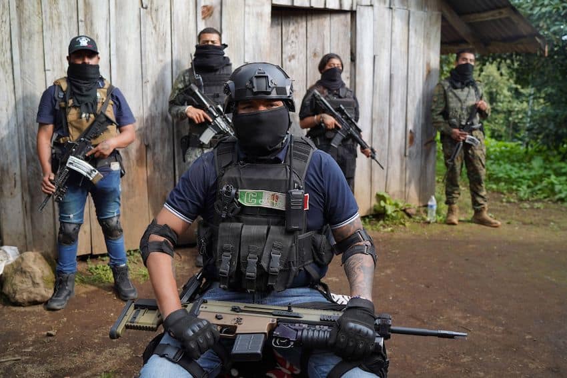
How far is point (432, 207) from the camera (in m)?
7.805
